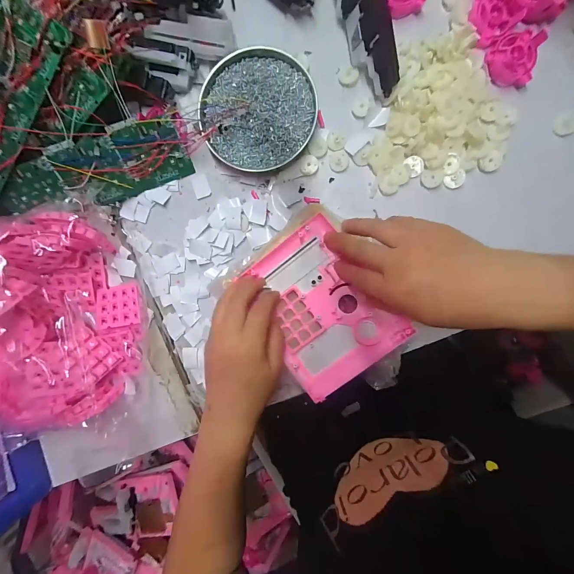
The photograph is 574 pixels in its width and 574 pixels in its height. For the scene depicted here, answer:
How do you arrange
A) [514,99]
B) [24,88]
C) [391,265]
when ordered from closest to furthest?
[391,265] → [24,88] → [514,99]

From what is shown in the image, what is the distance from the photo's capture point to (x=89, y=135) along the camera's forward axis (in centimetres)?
32.2

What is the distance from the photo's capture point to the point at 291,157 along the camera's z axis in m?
0.33

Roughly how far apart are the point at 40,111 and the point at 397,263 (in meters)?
0.40

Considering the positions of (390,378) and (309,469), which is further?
(309,469)

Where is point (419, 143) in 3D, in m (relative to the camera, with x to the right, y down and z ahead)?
(0.152, -0.164, 0.323)

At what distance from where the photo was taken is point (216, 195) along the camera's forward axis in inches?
14.11

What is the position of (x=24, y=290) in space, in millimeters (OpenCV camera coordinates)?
(-291, 4, 313)

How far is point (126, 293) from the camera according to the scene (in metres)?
0.34

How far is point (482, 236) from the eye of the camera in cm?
34.1

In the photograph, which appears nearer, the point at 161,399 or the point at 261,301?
the point at 261,301

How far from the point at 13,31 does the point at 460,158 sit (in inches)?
18.43

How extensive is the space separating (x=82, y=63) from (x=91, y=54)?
1.4 cm

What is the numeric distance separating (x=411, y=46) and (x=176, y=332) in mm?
443

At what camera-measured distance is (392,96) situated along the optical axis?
32.0cm

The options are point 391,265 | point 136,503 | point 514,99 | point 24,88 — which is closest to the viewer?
point 391,265

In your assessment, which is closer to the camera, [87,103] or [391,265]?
[391,265]

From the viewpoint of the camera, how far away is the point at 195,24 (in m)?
0.32

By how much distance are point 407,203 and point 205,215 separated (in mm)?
249

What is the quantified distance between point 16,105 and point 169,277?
226mm

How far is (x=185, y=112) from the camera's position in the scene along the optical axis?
13.71 inches

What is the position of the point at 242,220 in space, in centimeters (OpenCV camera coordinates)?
(-5.6, -8.3, 35.2)

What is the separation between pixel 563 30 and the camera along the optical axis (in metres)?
0.32
